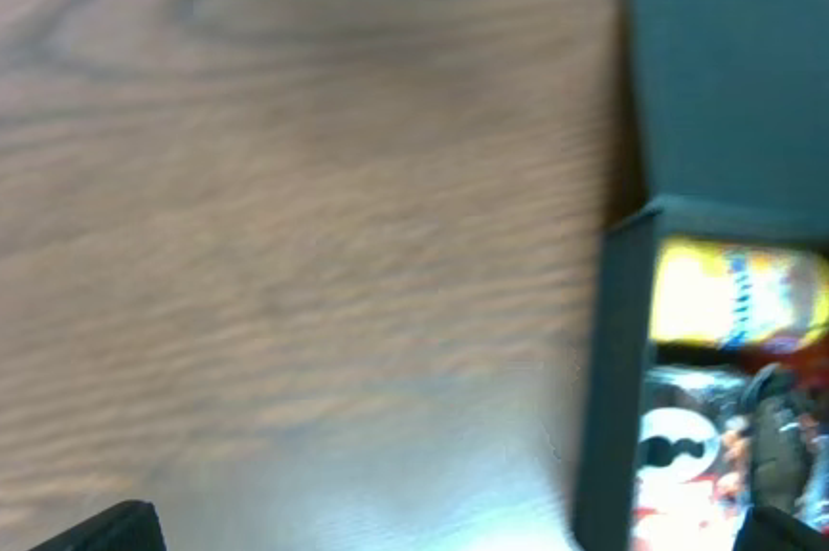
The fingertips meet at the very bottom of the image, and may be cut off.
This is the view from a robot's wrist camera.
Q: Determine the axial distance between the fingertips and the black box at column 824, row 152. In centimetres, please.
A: 24.1 cm
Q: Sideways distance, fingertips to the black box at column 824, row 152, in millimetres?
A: 190 mm right
